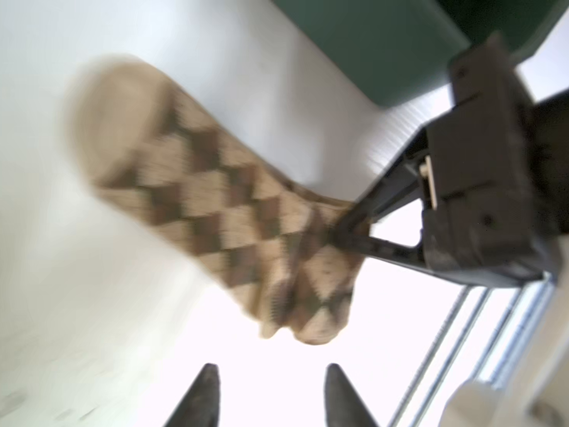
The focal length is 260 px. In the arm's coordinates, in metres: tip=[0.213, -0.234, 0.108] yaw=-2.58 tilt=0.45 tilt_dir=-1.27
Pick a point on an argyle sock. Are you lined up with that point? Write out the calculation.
Argyle sock: at (216, 209)
Spot straight below the gripper: (255, 307)
Offset right in the image ≈ -0.026 m
Offset up in the image ≈ 0.062 m
Image right, in the arm's axes = (cos(yaw), sin(yaw)) = (cos(-2.58), sin(-2.58)) = (-0.846, -0.533)
Image up, in the arm's axes = (-sin(yaw), cos(yaw)) = (0.533, -0.846)
Move = offset right · image right + offset up · image up = -0.026 · (-0.846, -0.533) + 0.062 · (0.533, -0.846) = (0.055, -0.039) m
New position = tip + move = (0.213, -0.234) + (0.055, -0.039) = (0.268, -0.273) m
Distance to move = √(0.055² + (-0.039)²) = 0.067 m
Lined up (within 0.02 m)? 0.067 ≥ 0.02, so no
